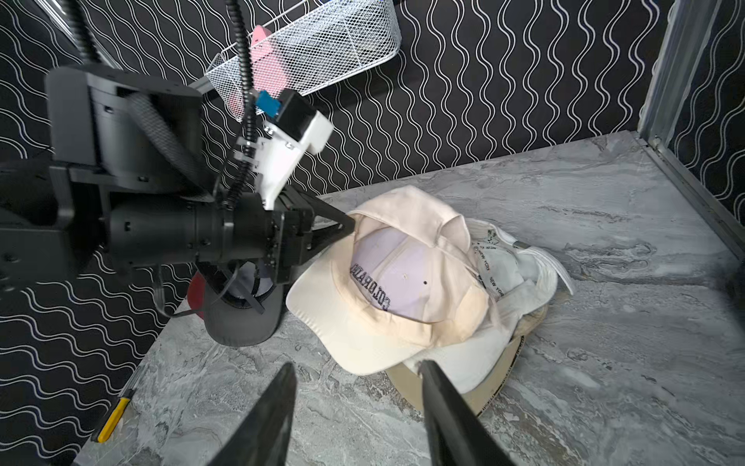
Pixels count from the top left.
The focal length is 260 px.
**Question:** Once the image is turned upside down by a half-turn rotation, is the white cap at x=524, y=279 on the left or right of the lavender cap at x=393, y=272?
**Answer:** Left

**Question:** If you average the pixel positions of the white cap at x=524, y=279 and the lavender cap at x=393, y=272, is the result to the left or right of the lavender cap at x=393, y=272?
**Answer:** Right

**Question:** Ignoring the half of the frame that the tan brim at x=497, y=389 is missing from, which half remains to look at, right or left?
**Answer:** Right

